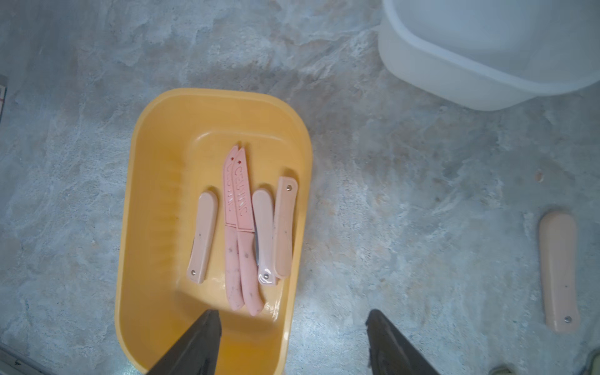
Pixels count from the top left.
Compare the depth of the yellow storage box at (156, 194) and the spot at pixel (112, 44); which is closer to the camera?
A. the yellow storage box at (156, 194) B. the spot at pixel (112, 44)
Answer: A.
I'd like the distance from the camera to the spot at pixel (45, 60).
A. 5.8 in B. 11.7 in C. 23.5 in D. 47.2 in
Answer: B.
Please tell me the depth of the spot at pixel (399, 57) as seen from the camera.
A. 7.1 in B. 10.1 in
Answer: A.
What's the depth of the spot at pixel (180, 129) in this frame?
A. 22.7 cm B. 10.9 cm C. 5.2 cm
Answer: A.
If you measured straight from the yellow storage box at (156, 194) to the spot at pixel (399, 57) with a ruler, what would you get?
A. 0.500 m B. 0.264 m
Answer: B.
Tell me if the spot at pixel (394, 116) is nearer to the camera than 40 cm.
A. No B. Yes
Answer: B.
